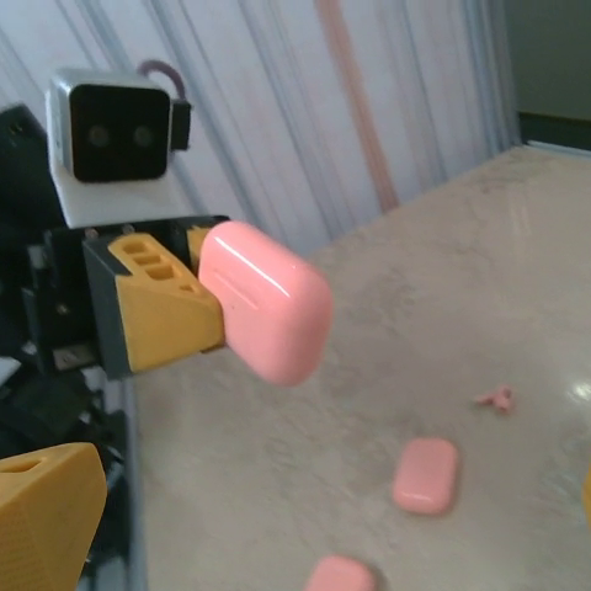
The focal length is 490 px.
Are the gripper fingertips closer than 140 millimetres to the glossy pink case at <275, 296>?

yes

